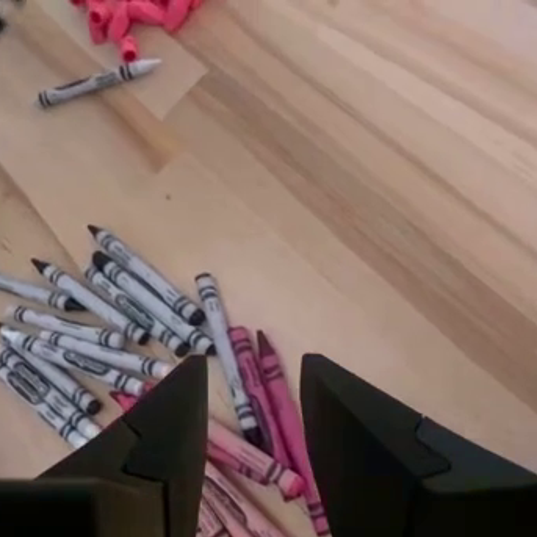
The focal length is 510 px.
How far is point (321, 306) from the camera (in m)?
0.241
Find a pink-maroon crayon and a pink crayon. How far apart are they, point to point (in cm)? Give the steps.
Pink-maroon crayon: pixel (274, 382), depth ≈ 23.3 cm
Pink crayon: pixel (265, 529), depth ≈ 21.7 cm
Offset across the image ≈ 6.0 cm
Depth offset = 23.3 − 21.7 = 1.6 cm
Distance = √(offset across the image² + depth offset²) = √(6.0² + 1.6²) = 6.2 cm
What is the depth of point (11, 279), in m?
0.303
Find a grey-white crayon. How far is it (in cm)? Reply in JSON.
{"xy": [108, 241], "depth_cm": 28.5}
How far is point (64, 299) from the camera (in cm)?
28.4
